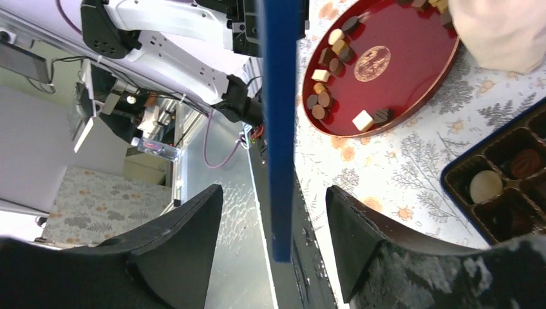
For someone behind the camera facing the same way, is the red plate seen at (400, 32) on their left-hand side?
=> No
To bring the chocolate seen at (526, 163) and the gripper together by moving only the gripper, which way should it go in the camera view: left or right?
=> Right
